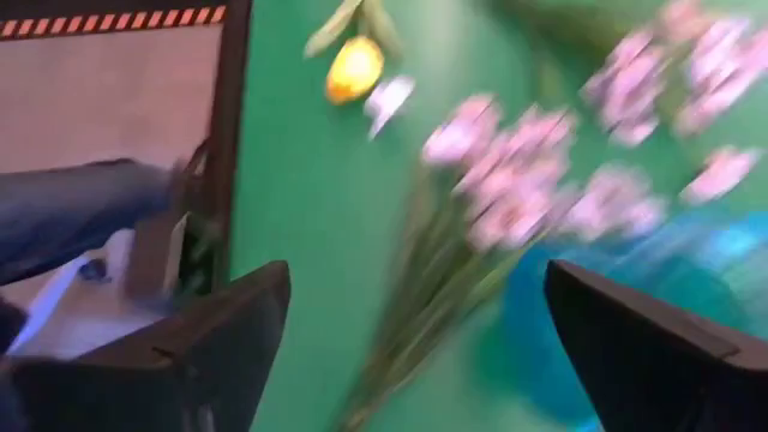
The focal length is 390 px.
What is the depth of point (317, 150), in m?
0.28
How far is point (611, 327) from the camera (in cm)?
8.5
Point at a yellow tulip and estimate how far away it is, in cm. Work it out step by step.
Location: (358, 64)
Opposite edges: (335, 103), (373, 42)
Apparent span = sqrt((373 - 335)^2 + (103 - 42)^2) = 72 px
True span ≈ 5.3 cm
Depth = focal length * true span / apparent span = 390 * 5.3 / 72 = 28.7 cm
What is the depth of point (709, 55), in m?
0.27
